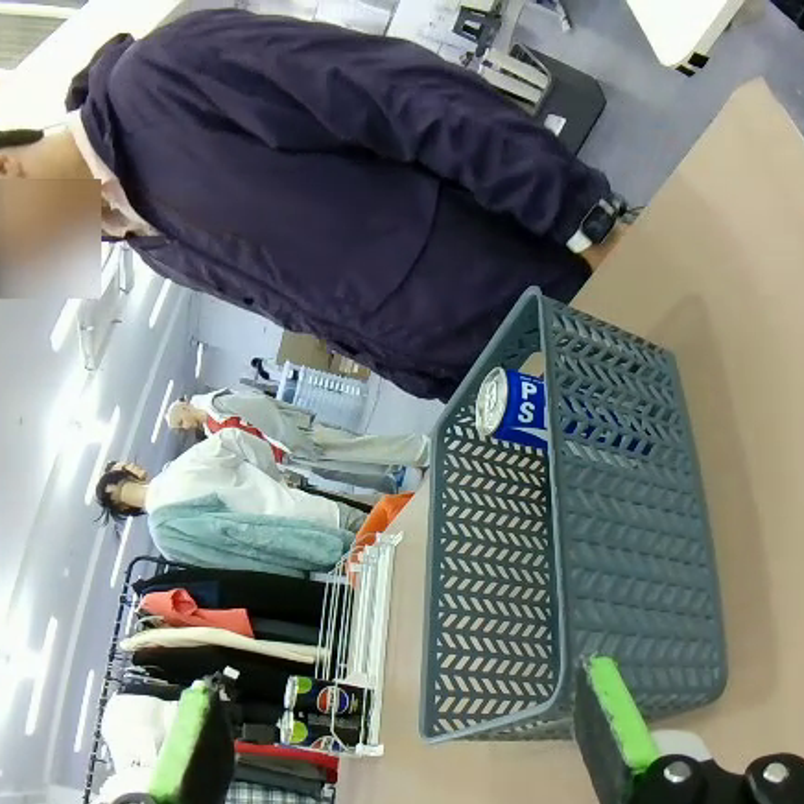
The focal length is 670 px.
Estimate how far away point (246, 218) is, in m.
0.65
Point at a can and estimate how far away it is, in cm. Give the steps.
Pixel: (511, 397)
Edge pixels: (508, 442), (523, 375)
Size in the image = √((523 - 508)² + (442 - 375)²) = 69 px
Actual size ≈ 5.7 cm
Depth = focal length × actual size / size in the image = 670 × 5.7 / 69 = 55.3 cm
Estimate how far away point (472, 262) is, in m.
0.70
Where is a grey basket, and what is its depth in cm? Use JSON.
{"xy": [572, 552], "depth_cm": 37.3}
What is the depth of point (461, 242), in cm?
69.1
